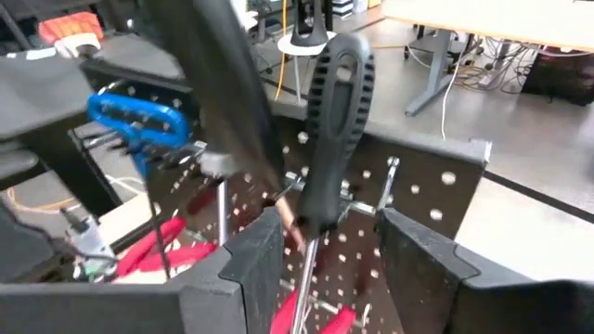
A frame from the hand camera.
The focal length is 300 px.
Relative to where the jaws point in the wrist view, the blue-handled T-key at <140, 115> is 1.7cm up.
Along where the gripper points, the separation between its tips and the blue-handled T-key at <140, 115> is 11.1cm.
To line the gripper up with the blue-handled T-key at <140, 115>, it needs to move 12.4cm to the left.
